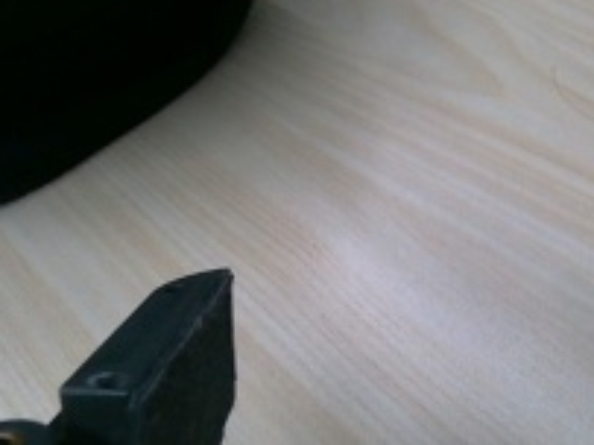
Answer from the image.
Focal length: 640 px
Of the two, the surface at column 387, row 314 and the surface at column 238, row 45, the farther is the surface at column 238, row 45.
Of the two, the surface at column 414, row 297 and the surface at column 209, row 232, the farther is the surface at column 209, row 232.
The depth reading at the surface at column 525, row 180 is 166 millimeters.
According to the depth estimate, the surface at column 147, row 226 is 184 millimeters from the camera.
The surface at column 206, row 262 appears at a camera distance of 172 millimeters.
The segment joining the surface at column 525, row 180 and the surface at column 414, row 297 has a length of 47 millimeters.
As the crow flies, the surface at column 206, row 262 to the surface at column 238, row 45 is 91 millimeters.
